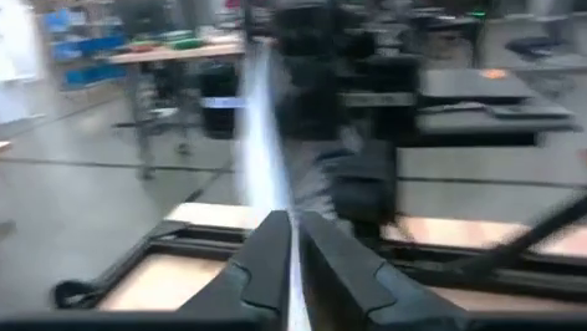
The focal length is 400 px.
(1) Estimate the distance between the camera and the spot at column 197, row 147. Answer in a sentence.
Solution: I'd say 12.3 ft.
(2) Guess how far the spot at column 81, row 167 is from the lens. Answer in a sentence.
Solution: I'd estimate 11.5 ft.
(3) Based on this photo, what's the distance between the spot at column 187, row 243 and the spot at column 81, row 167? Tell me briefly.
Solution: Somewhere around 11.0 ft.
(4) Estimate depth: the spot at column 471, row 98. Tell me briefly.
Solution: 3.5 ft or so.
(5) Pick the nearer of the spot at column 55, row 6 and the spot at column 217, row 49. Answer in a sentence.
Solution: That would be the spot at column 217, row 49.
